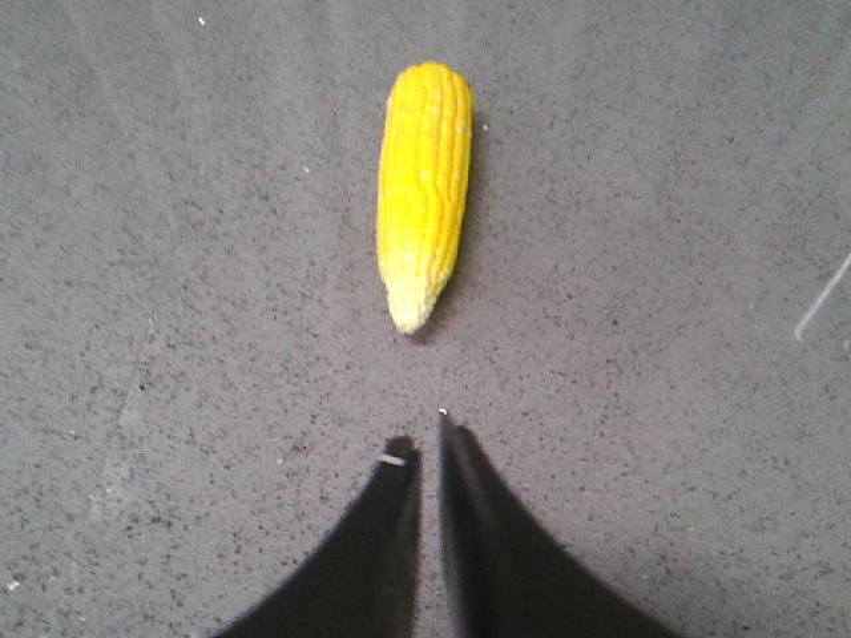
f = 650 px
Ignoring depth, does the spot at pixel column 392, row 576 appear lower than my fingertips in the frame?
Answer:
Yes.
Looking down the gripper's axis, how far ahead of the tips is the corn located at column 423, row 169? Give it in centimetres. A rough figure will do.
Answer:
The fingertips would draw level with the corn located at column 423, row 169 after a forward move of 25 centimetres.
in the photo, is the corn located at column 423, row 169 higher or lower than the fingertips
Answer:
In the photo, the corn located at column 423, row 169 appears higher than the fingertips.
